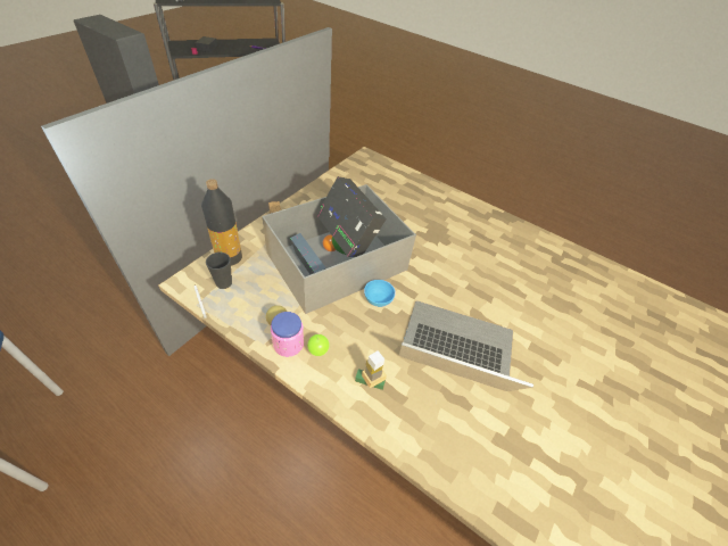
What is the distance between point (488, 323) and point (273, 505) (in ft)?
3.400

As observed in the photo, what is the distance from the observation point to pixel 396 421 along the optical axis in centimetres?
104.7

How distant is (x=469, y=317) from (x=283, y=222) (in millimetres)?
687

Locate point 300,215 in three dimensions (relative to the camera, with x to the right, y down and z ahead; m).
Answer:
(-0.216, -0.197, 1.366)

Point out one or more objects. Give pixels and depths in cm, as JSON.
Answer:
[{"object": "jar", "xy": [287, 333], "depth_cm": 106.7}, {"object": "cup", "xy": [220, 274], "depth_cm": 122.3}, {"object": "box", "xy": [350, 217], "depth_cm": 122.9}]

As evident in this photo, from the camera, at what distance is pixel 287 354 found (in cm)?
112.8

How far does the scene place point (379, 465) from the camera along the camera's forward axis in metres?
1.605

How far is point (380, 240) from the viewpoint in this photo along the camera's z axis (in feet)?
4.908

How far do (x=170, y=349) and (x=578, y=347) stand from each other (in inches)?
65.67

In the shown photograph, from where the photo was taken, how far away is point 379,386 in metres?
1.091

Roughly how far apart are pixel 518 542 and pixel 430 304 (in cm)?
66.8

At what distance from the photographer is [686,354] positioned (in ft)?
4.175

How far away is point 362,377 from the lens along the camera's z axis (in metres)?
1.096

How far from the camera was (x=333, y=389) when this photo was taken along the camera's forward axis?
3.580ft

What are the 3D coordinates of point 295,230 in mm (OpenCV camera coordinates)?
(-241, -150, 1399)

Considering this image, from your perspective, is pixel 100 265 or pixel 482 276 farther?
pixel 100 265

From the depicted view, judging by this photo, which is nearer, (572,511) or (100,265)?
(572,511)

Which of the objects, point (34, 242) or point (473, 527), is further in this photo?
point (34, 242)
